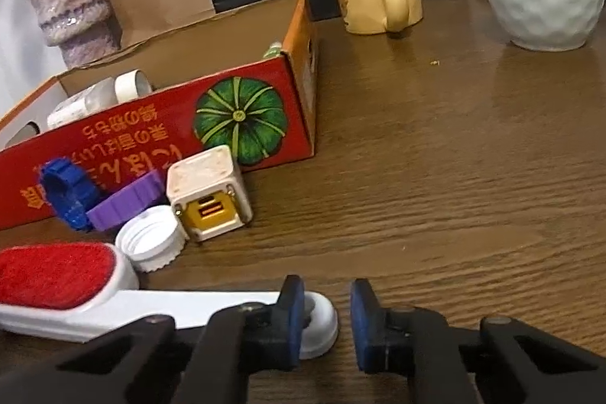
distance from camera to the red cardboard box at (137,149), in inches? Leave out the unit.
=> 10.6
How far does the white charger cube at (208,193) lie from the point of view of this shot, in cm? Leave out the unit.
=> 22.2
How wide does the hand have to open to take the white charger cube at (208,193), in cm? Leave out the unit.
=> 4.0
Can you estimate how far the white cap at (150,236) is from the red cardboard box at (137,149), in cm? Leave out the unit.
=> 7.4
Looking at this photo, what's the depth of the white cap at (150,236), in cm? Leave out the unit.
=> 22.3
